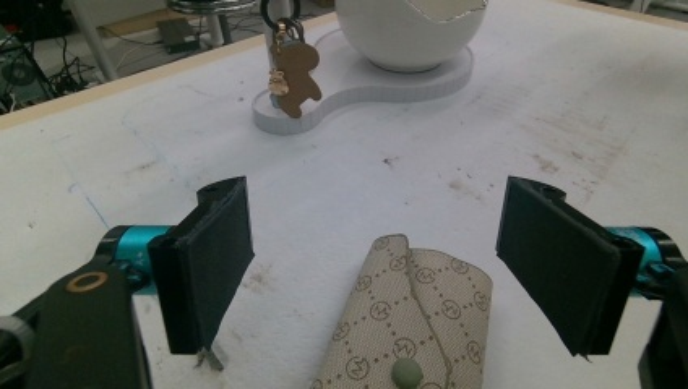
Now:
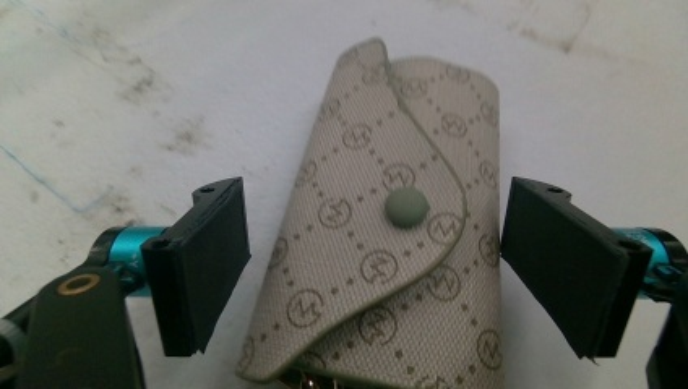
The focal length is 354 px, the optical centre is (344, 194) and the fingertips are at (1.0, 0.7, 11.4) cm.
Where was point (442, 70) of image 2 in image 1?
[447, 262]
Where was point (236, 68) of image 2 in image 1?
[300, 227]
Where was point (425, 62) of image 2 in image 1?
[436, 254]
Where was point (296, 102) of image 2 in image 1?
[340, 261]
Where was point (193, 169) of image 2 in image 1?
[259, 306]
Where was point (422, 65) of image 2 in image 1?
[434, 257]
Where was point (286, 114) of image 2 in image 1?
[332, 270]
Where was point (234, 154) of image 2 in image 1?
[290, 298]
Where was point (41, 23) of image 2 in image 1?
[174, 175]
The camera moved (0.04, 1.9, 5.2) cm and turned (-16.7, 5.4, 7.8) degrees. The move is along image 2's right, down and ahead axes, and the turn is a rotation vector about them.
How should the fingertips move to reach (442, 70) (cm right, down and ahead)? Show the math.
In image 1: (447, 262)
Lens distortion: small
Without the rotation = (447, 262) rotated by (16.7, -5.4, -7.8) degrees = (412, 146)
Disparity in y = 146 − 70 = 76 px
Pixels from centre = 146 − 194 = -48 px
Depth = (focal length × move down − pixels from centre × move ahead) / disparity = (354 × 1.9 − (-48) × 5.2) / 76 = (672.6 − (-249.6)) / 76 = 922.2 / 76 = 12.1 cm
Right of the camera = (x − centre x) × depth / focal length = (442 − 344) × 12.1 / 354 = 3.3 cm
Down from the camera = (y − centre y) × depth / focal length = (70 − 194) × 12.1 / 354 = -4.2 cm
From the fingertips = (right, down, depth) − fingertips = (3.3, -4.2, 12.1) − (1.0, 0.7, 11.4) = (2.3, -4.9, 0.7) cm
Between the fingers? no
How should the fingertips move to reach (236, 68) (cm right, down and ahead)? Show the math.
In image 1: (300, 227)
Lens distortion: small
Without the rotation = (300, 227) rotated by (16.7, -5.4, -7.8) degrees = (263, 131)
Disparity in y = 131 − 68 = 63 px
Pixels from centre = 131 − 194 = -63 px
Depth = (focal length × move down − pixels from centre × move ahead) / disparity = (354 × 1.9 − (-63) × 5.2) / 63 = (672.6 − (-327.6)) / 63 = 1000.2 / 63 = 15.9 cm
Right of the camera = (x − centre x) × depth / focal length = (236 − 344) × 15.9 / 354 = -4.9 cm
Down from the camera = (y − centre y) × depth / focal length = (68 − 194) × 15.9 / 354 = -5.7 cm
From the fingertips = (right, down, depth) − fingertips = (-4.9, -5.7, 15.9) − (1.0, 0.7, 11.4) = (-5.9, -6.4, 4.5) cm
Between the fingers? no
